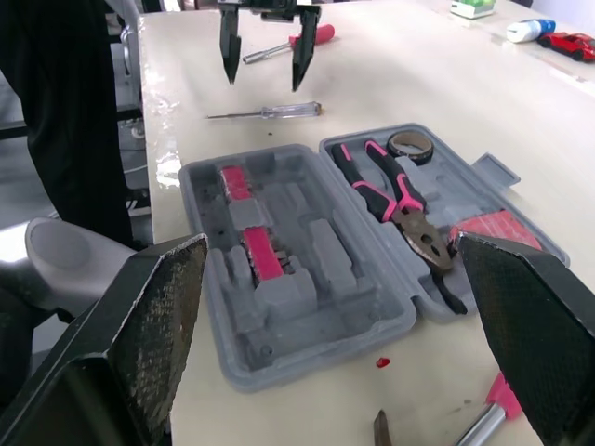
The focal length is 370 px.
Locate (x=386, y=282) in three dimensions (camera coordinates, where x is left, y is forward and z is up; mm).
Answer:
(-58, 234, -38)

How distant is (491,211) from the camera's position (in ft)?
0.983

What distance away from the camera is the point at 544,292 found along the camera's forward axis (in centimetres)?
6.6

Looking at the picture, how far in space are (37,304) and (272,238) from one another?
23.9 centimetres

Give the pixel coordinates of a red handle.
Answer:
[324,33]

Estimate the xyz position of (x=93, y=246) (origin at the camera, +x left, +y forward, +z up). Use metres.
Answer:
(0.217, 0.381, -0.024)

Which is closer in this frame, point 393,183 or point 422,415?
point 422,415

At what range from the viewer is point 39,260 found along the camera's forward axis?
0.319 meters

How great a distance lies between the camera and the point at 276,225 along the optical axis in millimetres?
272

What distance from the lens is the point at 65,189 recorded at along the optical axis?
0.810 metres

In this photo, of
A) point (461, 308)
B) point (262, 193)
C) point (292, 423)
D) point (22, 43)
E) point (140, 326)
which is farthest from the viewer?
point (22, 43)

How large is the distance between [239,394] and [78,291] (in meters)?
0.235

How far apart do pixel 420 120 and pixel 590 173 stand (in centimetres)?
17.9

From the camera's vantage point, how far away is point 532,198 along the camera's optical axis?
0.324 metres

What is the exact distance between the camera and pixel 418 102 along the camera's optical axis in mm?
450

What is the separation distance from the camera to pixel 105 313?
5.9 centimetres

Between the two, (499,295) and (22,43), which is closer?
(499,295)

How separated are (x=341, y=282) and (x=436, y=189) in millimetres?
132
